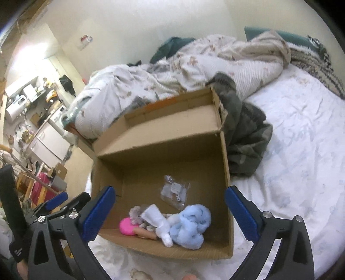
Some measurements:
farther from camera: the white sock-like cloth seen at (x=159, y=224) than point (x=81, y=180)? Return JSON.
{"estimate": false}
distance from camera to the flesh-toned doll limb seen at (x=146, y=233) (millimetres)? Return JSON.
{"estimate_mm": 224}
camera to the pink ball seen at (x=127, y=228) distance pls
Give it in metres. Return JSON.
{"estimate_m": 0.242}
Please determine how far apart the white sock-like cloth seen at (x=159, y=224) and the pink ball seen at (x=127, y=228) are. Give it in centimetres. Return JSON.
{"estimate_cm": 9.2}
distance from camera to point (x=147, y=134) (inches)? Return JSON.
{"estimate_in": 10.9}
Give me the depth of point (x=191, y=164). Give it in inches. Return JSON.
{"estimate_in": 11.6}
